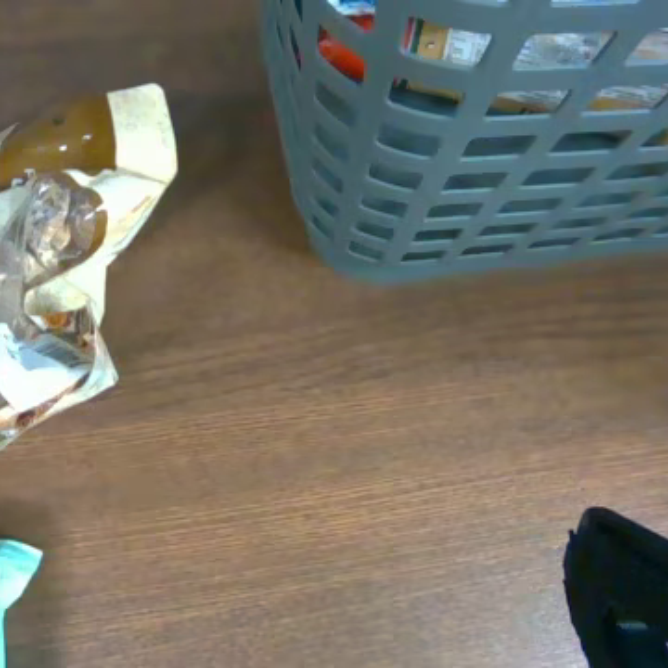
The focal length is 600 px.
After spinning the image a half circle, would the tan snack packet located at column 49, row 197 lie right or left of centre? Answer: right
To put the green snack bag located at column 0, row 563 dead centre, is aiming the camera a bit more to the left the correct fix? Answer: yes
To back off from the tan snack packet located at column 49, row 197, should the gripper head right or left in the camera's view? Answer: right
